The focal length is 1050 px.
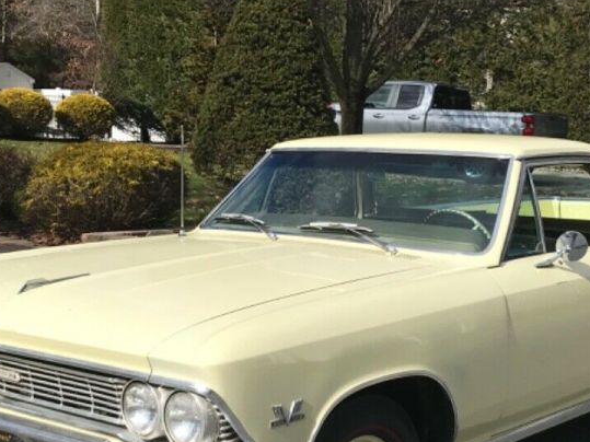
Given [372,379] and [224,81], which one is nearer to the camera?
[372,379]

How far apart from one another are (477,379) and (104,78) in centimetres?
2632

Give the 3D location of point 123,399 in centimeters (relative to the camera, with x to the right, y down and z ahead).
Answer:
(-52, 54, 319)

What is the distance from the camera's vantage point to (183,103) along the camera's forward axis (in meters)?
22.0

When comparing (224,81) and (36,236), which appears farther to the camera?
(224,81)

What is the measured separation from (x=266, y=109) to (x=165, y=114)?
1236 centimetres

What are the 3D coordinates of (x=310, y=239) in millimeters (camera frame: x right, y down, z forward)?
(68, 80, 4597)

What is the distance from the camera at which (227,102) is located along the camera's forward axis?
39.9 ft

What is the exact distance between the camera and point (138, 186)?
989 centimetres

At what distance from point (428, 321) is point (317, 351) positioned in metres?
0.56

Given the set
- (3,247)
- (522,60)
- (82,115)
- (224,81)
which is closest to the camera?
(3,247)

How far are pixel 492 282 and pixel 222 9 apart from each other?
1172 centimetres

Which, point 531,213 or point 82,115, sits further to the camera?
point 82,115

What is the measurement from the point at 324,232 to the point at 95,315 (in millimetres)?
1469

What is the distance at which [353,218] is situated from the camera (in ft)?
15.3

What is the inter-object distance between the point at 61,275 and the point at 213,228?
3.91 ft

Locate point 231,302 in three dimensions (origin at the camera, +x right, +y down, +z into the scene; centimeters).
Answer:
(-20, 27, 340)

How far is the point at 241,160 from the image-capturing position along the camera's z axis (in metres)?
12.0

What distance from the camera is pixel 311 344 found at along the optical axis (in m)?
3.22

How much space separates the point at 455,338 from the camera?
3702 mm

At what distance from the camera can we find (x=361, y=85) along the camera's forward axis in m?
14.6

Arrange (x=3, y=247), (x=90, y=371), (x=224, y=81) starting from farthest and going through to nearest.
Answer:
(x=224, y=81)
(x=3, y=247)
(x=90, y=371)

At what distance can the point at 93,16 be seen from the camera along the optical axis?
46374mm
